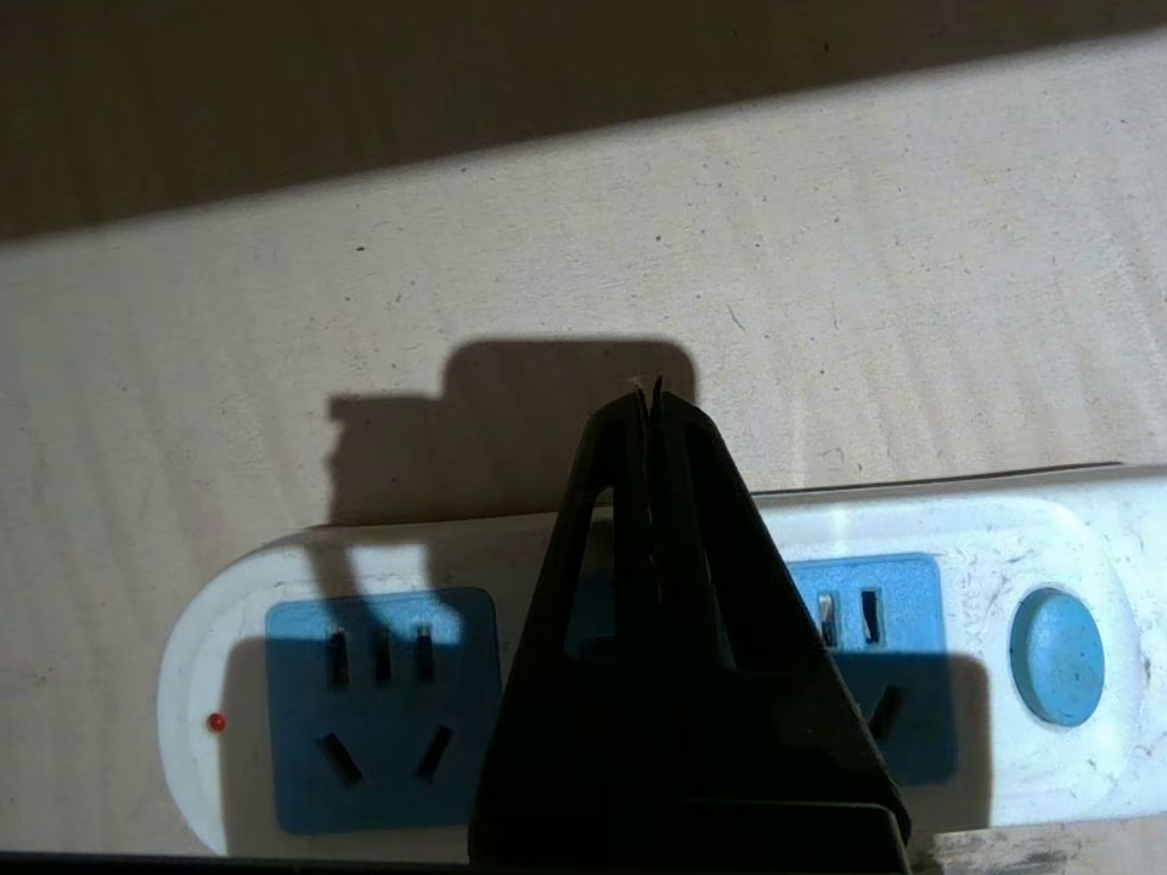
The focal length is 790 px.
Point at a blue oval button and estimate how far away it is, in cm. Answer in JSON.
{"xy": [1056, 658], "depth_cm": 11.9}
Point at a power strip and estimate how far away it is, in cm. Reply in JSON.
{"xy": [1136, 571], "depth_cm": 12.1}
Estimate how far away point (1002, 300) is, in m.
0.14
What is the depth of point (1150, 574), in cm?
12.1
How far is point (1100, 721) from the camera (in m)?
0.12
